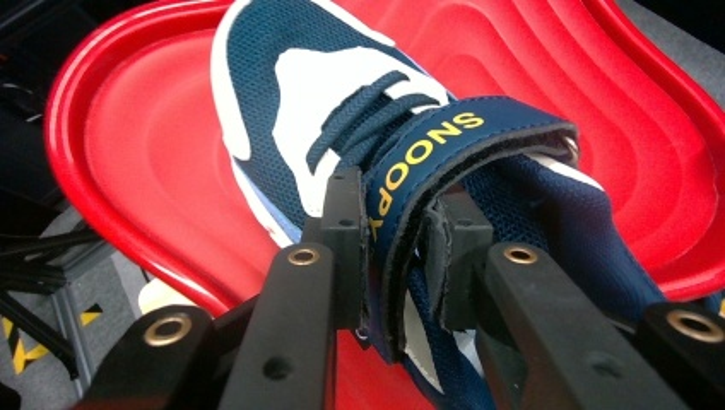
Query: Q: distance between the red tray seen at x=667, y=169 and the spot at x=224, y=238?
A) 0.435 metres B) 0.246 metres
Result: B) 0.246 metres
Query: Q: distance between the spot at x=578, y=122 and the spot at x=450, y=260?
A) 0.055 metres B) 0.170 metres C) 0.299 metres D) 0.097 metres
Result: B) 0.170 metres
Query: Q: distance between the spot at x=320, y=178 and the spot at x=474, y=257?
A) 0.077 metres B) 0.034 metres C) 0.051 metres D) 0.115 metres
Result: A) 0.077 metres
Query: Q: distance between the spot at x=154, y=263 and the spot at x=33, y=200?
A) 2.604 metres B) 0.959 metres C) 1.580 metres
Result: C) 1.580 metres
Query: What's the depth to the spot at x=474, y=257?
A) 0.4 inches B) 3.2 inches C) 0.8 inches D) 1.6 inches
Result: B) 3.2 inches
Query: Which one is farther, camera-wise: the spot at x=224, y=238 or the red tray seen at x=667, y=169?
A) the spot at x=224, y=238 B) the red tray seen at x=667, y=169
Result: B) the red tray seen at x=667, y=169
